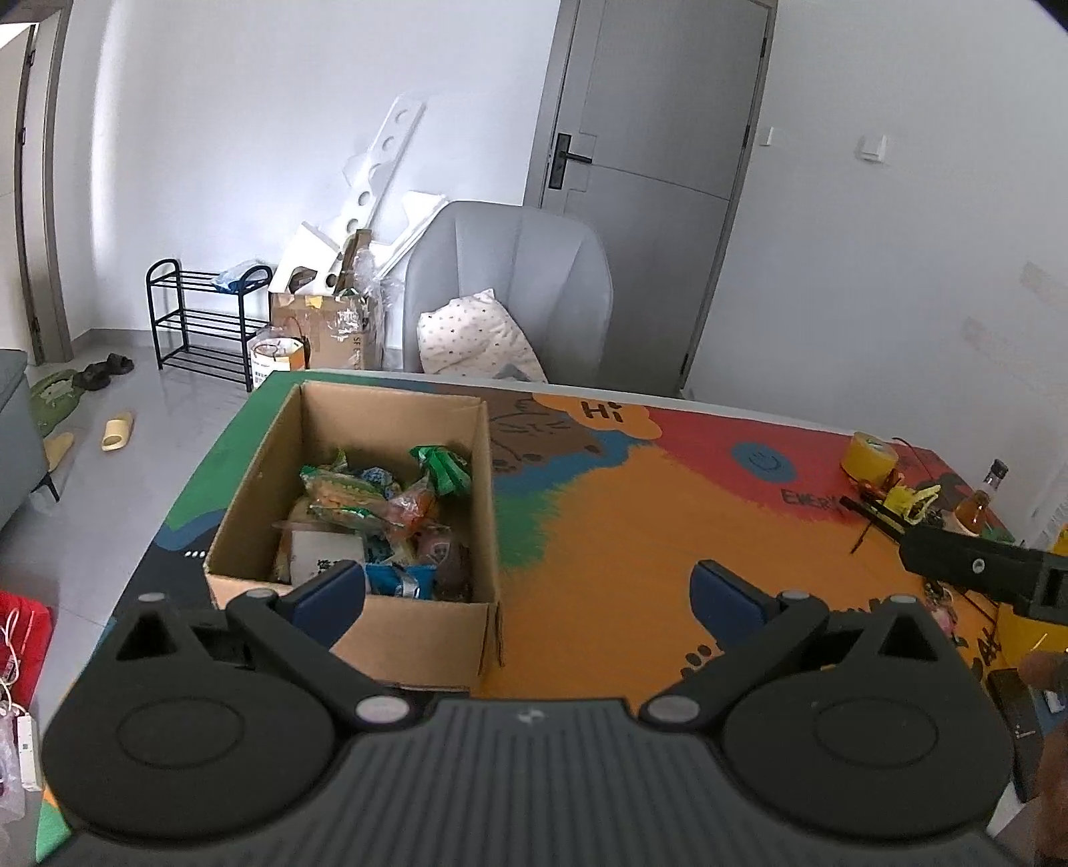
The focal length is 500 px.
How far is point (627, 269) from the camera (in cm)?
200.2
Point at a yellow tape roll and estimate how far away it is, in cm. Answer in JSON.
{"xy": [869, 459], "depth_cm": 58.3}
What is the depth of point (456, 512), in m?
0.41
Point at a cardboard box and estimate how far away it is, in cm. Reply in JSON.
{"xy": [409, 642], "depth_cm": 24.3}
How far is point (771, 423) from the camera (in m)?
0.71
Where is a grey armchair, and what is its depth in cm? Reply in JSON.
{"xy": [543, 263], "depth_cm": 112.4}
